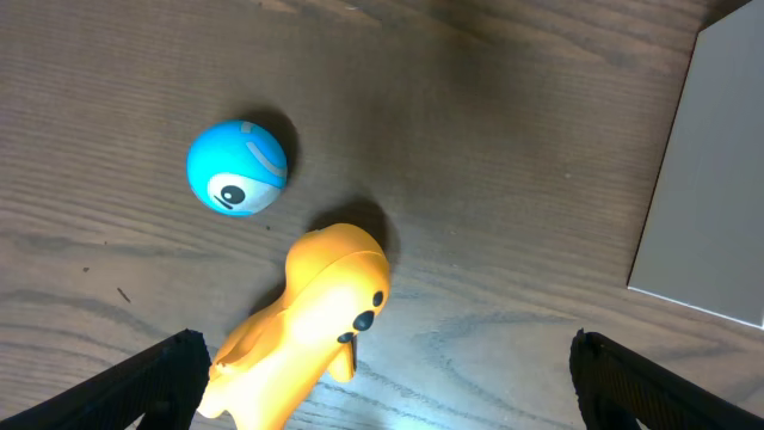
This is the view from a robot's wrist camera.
how much left or right till im lined up with the blue ball toy located at (236,159)
Report lengths in metres. A rough figure will do. Number only. Count left as positive.
Answer: 0.08
Measured only along the gripper's pointing direction, how far away from the fingertips is the yellow duck-like toy located at (290,344) (metres)? A rough figure will do. Number only.
Answer: 0.09
How far is the blue ball toy located at (236,159) beyond where the jaws currently end, along the gripper axis (metres)? A rough figure will do. Number only.
Answer: 0.14
Which way is the yellow duck-like toy located at (290,344) from the gripper, left or right?
Answer: left
